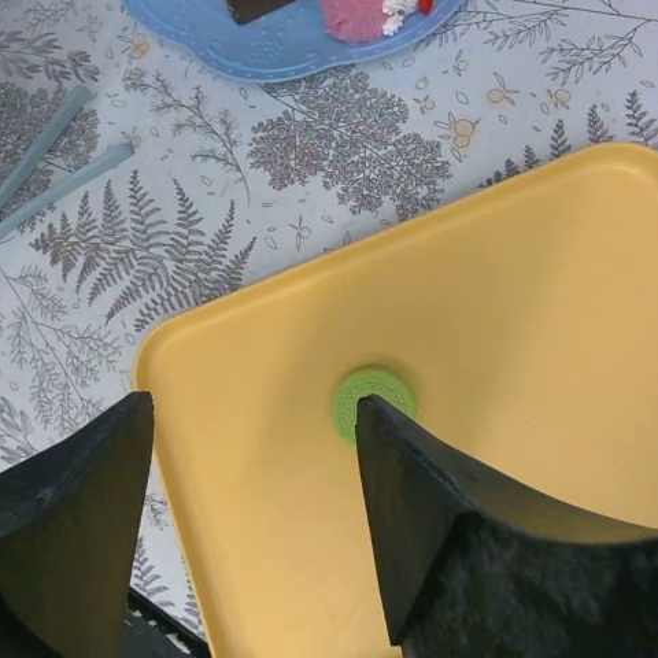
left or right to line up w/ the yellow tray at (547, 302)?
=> right
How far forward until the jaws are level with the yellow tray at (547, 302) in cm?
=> 12.7 centimeters
